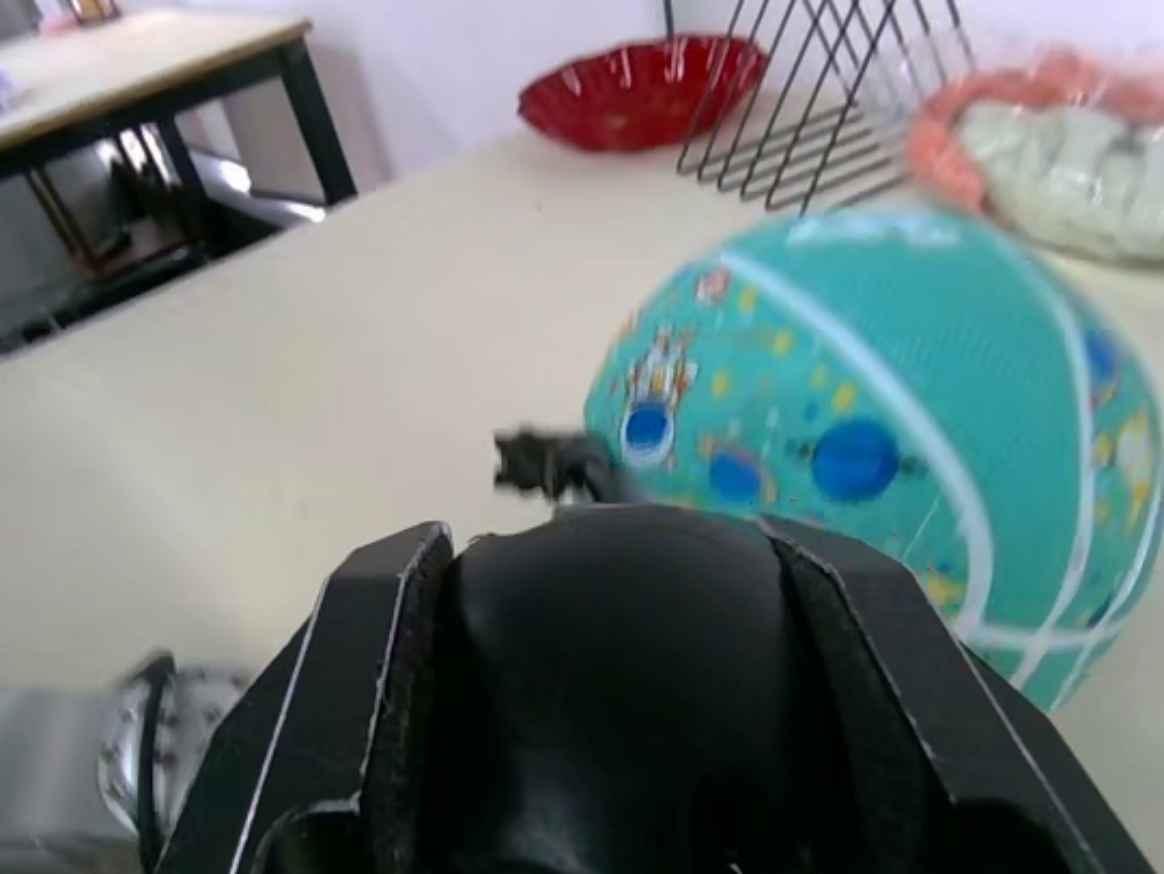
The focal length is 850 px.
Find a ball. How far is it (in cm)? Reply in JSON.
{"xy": [889, 382], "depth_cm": 22.1}
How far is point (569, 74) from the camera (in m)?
0.881
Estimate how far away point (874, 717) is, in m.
0.066
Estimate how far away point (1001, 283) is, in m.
0.227
